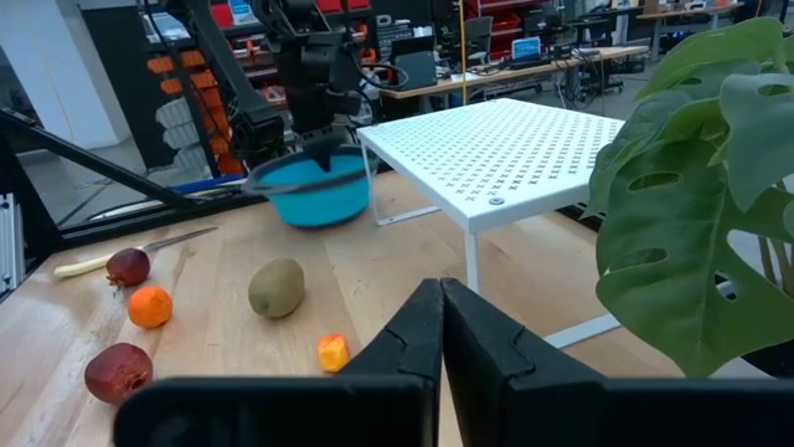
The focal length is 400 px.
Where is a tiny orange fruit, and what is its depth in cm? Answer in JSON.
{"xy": [150, 308], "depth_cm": 41.0}
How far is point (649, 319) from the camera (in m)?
0.15
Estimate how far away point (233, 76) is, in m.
0.66
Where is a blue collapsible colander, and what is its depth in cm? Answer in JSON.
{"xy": [318, 198], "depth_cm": 55.2}
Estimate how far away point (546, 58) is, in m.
2.62
